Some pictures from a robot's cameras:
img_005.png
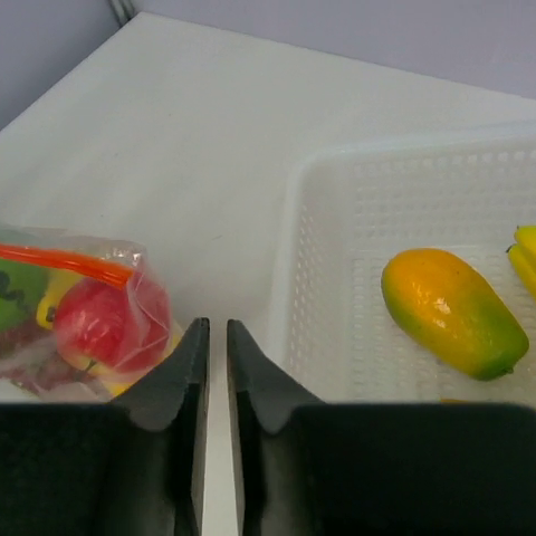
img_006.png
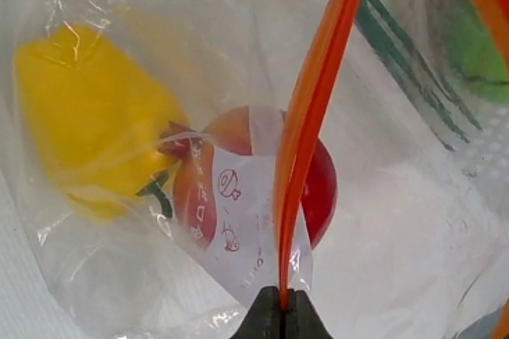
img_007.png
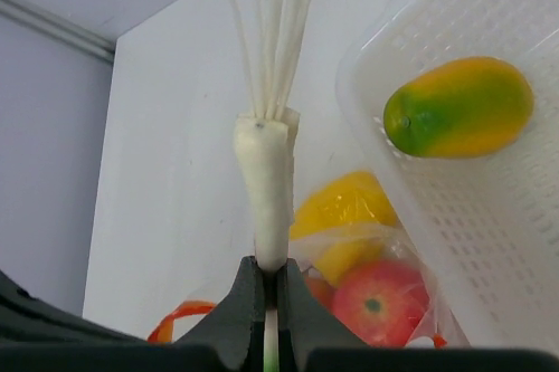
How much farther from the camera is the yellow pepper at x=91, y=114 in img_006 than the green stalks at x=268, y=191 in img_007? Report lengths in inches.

6.6 inches.

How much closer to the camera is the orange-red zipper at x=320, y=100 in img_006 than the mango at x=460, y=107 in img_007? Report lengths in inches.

5.2 inches.

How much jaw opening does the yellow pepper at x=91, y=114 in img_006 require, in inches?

3.6 inches.

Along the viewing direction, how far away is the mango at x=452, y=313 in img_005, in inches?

11.6 inches.

